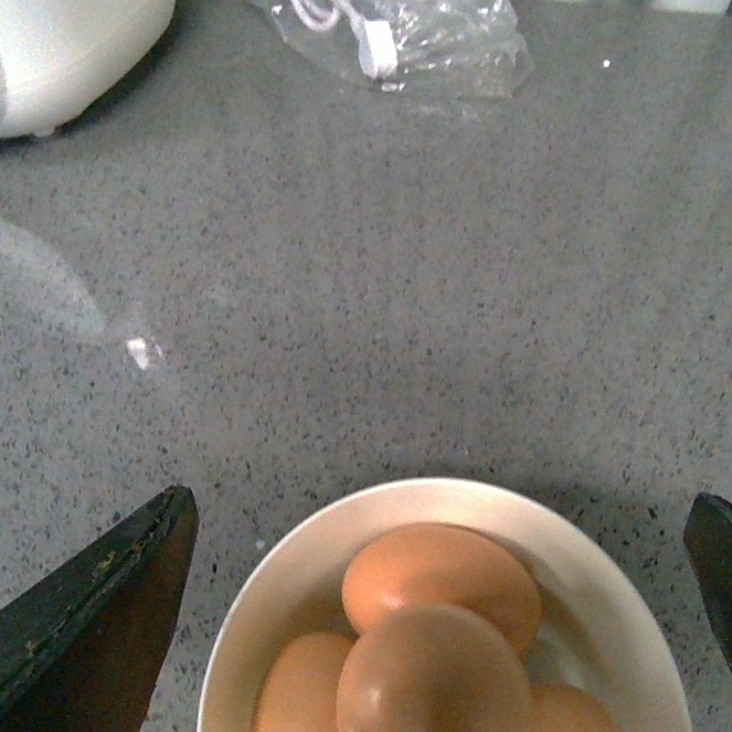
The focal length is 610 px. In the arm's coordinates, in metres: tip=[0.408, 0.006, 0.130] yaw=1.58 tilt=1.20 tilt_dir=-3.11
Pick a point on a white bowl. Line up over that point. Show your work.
White bowl: pixel (600, 644)
Where the gripper would land: (427, 591)
Error right in the picture ≈ 0.047 m
Error up in the picture ≈ 0.001 m
Picture right, in the arm's axes = (cos(yaw), sin(yaw)) = (cos(1.58), sin(1.58)) = (-0.009, 1.000)
Picture up, in the arm's axes = (-sin(yaw), cos(yaw)) = (-1.000, -0.009)
Move = error right · picture right + error up · picture up = 0.047 · (-0.009, 1.000) + 0.001 · (-1.000, -0.009) = (-0.001, 0.047) m
Goal = tip + move = (0.408, 0.006) + (-0.001, 0.047) = (0.407, 0.053) m
Distance to move = √((-0.001)² + 0.047²) = 0.047 m
Lined up before the move (within 0.02 m)? 0.047 ≥ 0.02, so no
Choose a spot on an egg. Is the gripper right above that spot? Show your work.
Egg: pixel (420, 563)
Where the gripper would land: (427, 591)
Error right in the picture ≈ -0.002 m
Error up in the picture ≈ 0.018 m
Picture right, in the arm's axes = (cos(yaw), sin(yaw)) = (cos(1.58), sin(1.58)) = (-0.009, 1.000)
Picture up, in the arm's axes = (-sin(yaw), cos(yaw)) = (-1.000, -0.009)
Move = error right · picture right + error up · picture up = -0.002 · (-0.009, 1.000) + 0.018 · (-1.000, -0.009) = (-0.018, -0.002) m
Goal = tip + move = (0.408, 0.006) + (-0.018, -0.002) = (0.390, 0.004) m
Distance to move = √((-0.018)² + (-0.002)²) = 0.018 m
Lined up (within 0.02 m)? 0.018 < 0.02, so yes
